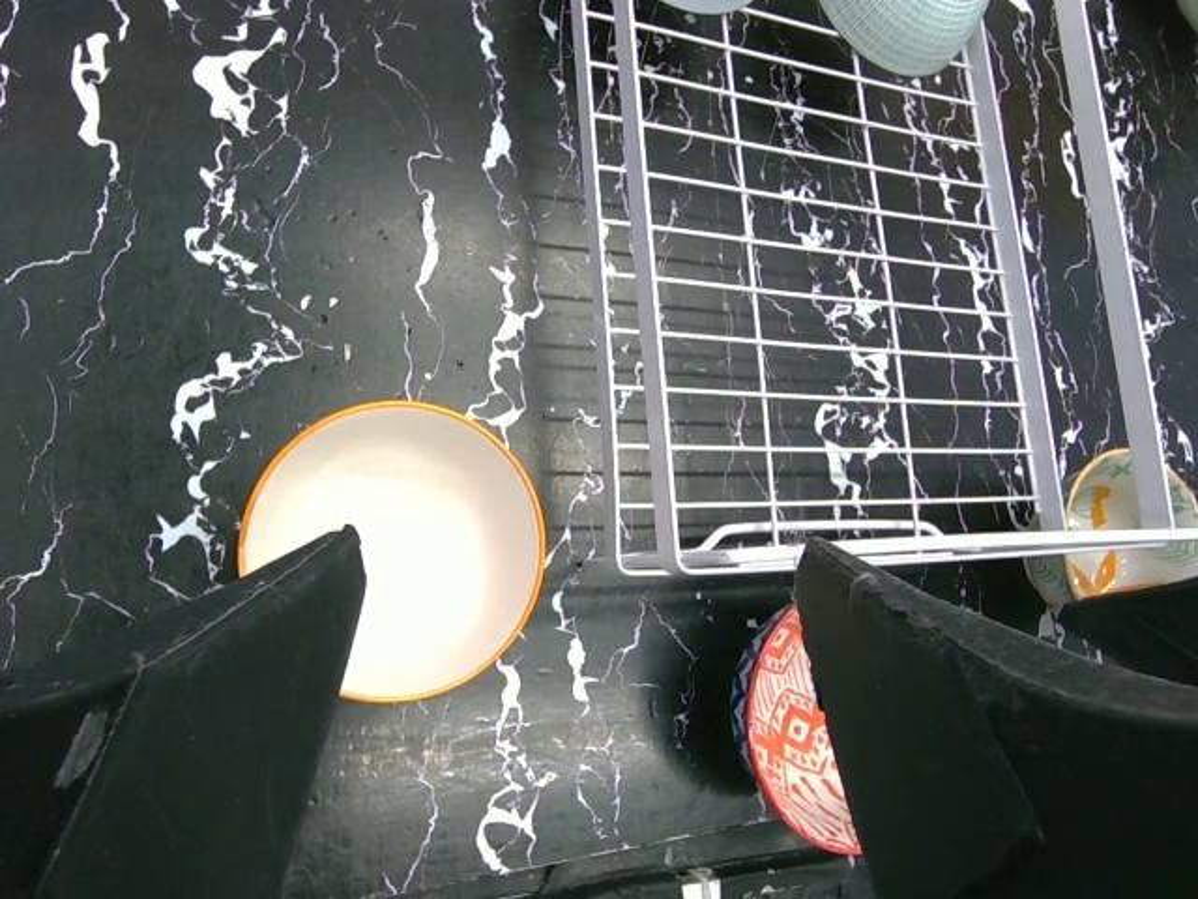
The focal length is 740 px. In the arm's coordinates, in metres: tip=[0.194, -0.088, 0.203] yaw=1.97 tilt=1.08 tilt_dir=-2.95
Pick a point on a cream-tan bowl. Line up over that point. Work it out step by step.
Cream-tan bowl: pixel (438, 497)
Going straight down, the gripper lands at: (436, 564)
Offset right in the image ≈ 0.000 m
Offset up in the image ≈ 0.027 m
Image right, in the arm's axes = (cos(yaw), sin(yaw)) = (cos(1.97), sin(1.97)) = (-0.389, 0.921)
Image up, in the arm's axes = (-sin(yaw), cos(yaw)) = (-0.921, -0.389)
Move = offset right · image right + offset up · image up = 0.000 · (-0.389, 0.921) + 0.027 · (-0.921, -0.389) = (-0.025, -0.011) m
New position = tip + move = (0.194, -0.088) + (-0.025, -0.011) = (0.169, -0.099) m
Distance to move = √((-0.025)² + (-0.011)²) = 0.027 m
Already lined up (within 0.02 m)? 0.027 ≥ 0.02, so no
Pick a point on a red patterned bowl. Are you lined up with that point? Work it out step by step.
Red patterned bowl: pixel (796, 768)
Going straight down, the gripper lands at: (436, 564)
Offset right in the image ≈ 0.180 m
Offset up in the image ≈ -0.096 m
Image right, in the arm's axes = (cos(yaw), sin(yaw)) = (cos(1.97), sin(1.97)) = (-0.389, 0.921)
Image up, in the arm's axes = (-sin(yaw), cos(yaw)) = (-0.921, -0.389)
Move = offset right · image right + offset up · image up = 0.180 · (-0.389, 0.921) + (-0.096) · (-0.921, -0.389) = (0.018, 0.203) m
New position = tip + move = (0.194, -0.088) + (0.018, 0.203) = (0.212, 0.115) m
Distance to move = √(0.018² + 0.203²) = 0.204 m
Lined up (within 0.02 m)? 0.204 ≥ 0.02, so no
